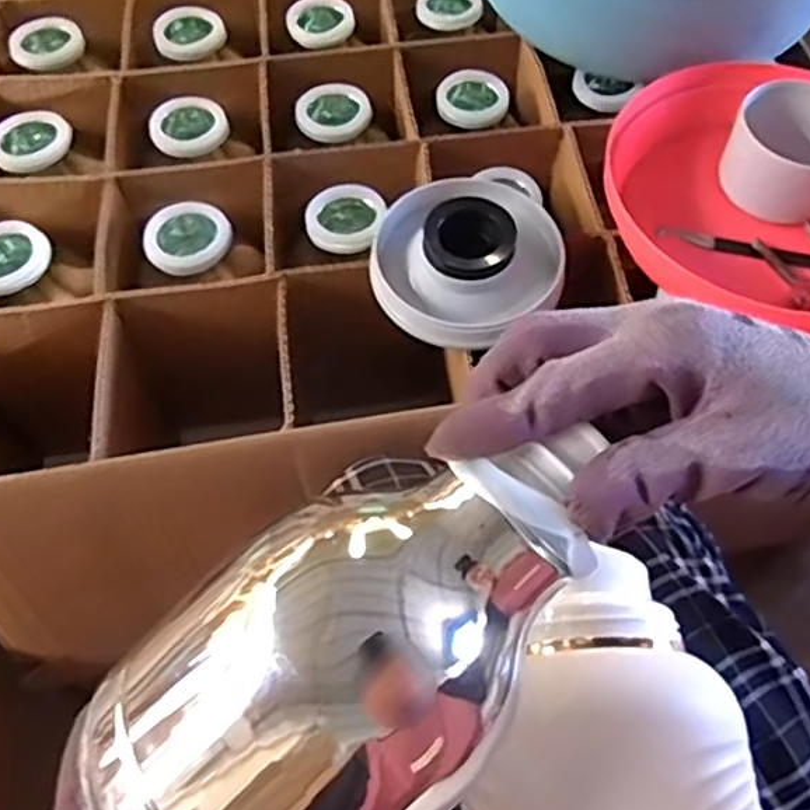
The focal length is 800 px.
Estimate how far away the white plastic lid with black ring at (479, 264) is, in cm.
53.0
